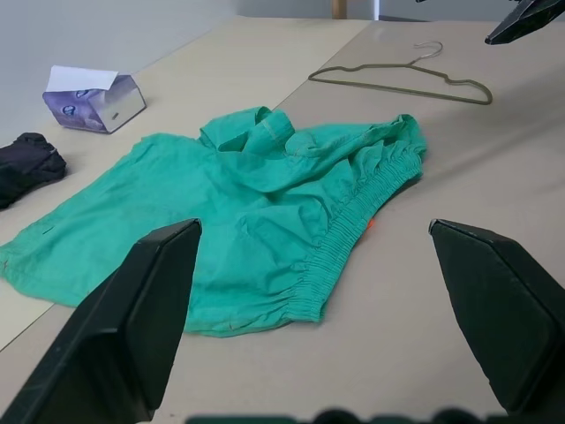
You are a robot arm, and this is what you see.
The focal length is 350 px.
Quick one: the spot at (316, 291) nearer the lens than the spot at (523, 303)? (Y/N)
N
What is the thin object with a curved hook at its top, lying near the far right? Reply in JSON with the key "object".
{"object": "clothes hanger"}
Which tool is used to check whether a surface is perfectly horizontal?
A spirit level
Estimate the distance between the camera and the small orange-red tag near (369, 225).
31.6 centimeters
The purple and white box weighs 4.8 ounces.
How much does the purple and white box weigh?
4.8 ounces
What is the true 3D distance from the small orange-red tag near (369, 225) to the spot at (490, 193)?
11.5 centimeters
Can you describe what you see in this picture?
A crumpled green garment with a gathered elastic edge lies on a pale surface between two dark gripper fingers, with a clothes hanger, a purple and white box and a bunched dark cloth around it.
